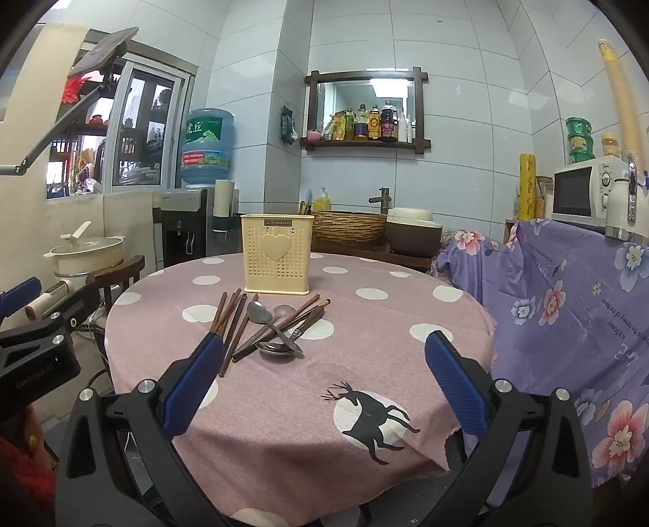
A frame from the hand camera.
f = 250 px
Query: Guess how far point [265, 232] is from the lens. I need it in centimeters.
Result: Point [265, 232] sits about 46.9 cm away.
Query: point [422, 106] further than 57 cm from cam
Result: yes
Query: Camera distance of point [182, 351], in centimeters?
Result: I'd estimate 26.9 cm.
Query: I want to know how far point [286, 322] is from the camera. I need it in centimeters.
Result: Somewhere near 37.0 cm.
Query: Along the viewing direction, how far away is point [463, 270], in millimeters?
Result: Close to 841 mm.
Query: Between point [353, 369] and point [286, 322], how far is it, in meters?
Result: Around 0.139 m.
